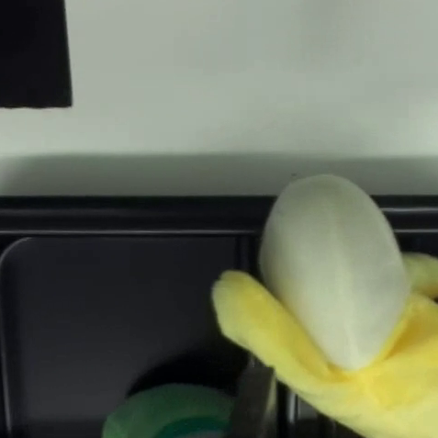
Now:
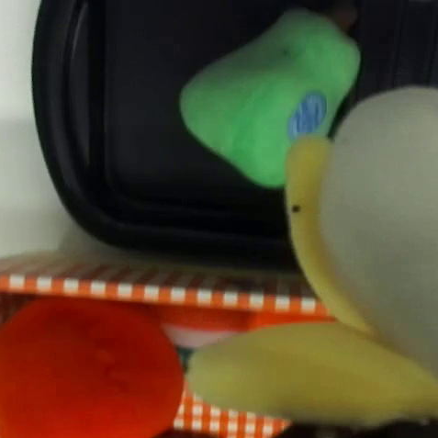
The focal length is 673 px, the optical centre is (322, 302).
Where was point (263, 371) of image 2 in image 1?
moved
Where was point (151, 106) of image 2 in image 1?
[54, 396]
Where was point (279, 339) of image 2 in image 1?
moved
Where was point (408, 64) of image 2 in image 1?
hidden
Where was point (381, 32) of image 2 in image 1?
hidden
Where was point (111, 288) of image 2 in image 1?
out of view
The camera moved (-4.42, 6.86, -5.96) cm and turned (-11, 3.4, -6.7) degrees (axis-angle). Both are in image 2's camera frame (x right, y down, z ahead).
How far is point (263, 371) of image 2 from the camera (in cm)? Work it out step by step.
In image 1: it moved, so can't triangulate
Depth ~ 13.3 cm
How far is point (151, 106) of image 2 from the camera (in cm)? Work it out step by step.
In image 1: (54, 396)
Lens distortion: small
Without the rotation = (54, 396) rotated by (11, -3.4, 6.7) degrees = (6, 232)
Shift in x = 6 - 151 = -145 px
Pixels from centre = 6 - 322 = -316 px
Depth = (focal length * move right - pixels from centre * move ahead) / shift = (673 * (-4.42) - (-316) * (-5.96)) / (-145) = (-2974.66 - 1883.36) / (-145) = -4858.02 / (-145) = 33.5 cm
